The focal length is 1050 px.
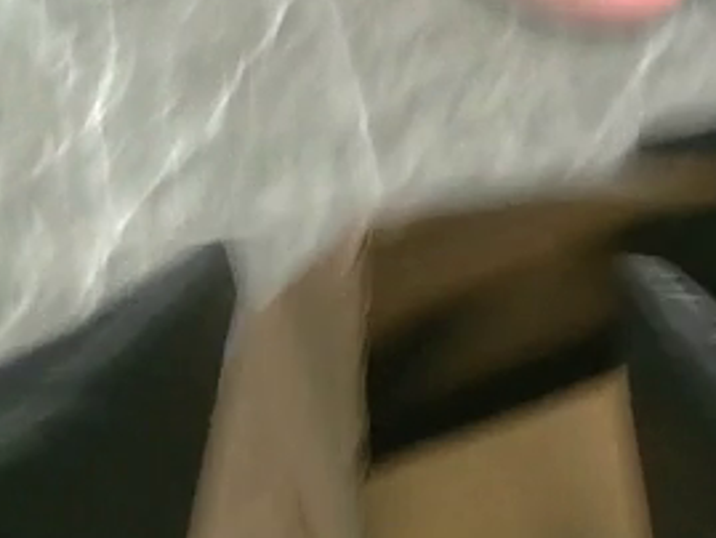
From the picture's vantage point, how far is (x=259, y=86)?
43.6 cm

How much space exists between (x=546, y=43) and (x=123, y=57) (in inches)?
8.23

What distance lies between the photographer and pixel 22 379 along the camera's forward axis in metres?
0.101

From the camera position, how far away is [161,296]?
0.420 feet

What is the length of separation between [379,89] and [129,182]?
122 millimetres

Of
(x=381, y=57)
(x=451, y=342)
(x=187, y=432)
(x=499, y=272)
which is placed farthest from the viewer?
(x=381, y=57)

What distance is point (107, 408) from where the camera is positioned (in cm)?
11.0

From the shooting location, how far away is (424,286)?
17.8 cm

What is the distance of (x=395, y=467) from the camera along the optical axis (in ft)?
0.562

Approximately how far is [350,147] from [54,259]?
0.128 m

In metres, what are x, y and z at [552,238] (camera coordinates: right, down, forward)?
(0.034, -0.005, 0.179)

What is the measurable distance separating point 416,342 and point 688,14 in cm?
42.5

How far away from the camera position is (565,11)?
0.499 meters

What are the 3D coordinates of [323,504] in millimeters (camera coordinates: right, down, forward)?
(-5, 35, 161)

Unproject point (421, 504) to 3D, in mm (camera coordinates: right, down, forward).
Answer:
(10, 37, 169)

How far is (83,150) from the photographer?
15.60 inches

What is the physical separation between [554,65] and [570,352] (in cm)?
30.2

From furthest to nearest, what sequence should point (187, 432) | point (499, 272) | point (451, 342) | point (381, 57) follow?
point (381, 57) → point (451, 342) → point (499, 272) → point (187, 432)

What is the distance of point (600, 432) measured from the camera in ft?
0.607

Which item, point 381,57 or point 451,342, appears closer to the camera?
point 451,342

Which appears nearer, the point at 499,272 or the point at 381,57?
the point at 499,272

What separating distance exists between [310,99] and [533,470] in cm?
28.9
